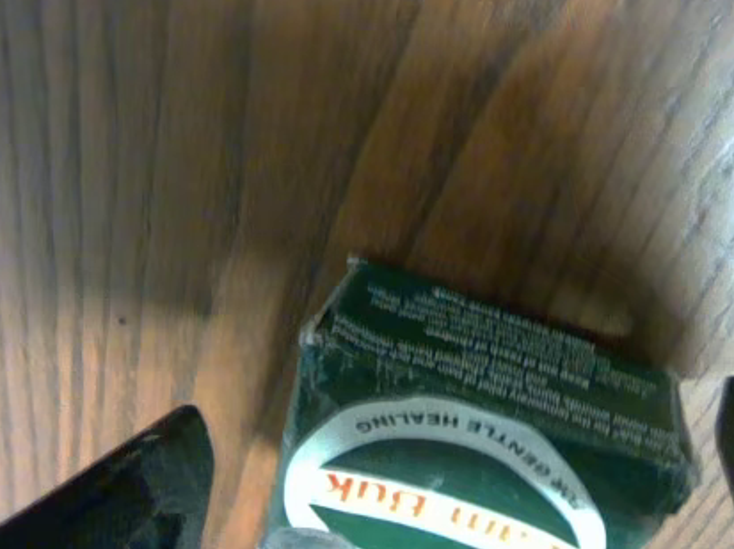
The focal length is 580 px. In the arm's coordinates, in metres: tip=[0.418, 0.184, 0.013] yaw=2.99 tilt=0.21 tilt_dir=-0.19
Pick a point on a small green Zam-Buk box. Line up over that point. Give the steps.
Small green Zam-Buk box: at (486, 441)
Spot straight below the gripper: (446, 445)
Offset right in the image ≈ 0.007 m
Offset up in the image ≈ 0.007 m
Image right, in the arm's axes = (cos(yaw), sin(yaw)) = (cos(2.99), sin(2.99)) = (-0.989, 0.151)
Image up, in the arm's axes = (-sin(yaw), cos(yaw)) = (-0.151, -0.989)
Move = offset right · image right + offset up · image up = 0.007 · (-0.989, 0.151) + 0.007 · (-0.151, -0.989) = (-0.008, -0.006) m
New position = tip + move = (0.418, 0.184) + (-0.008, -0.006) = (0.410, 0.178) m
Length of the move = √((-0.008)² + (-0.006)²) = 0.010 m
Lined up before moving (within 0.02 m)? 0.010 < 0.02, so yes
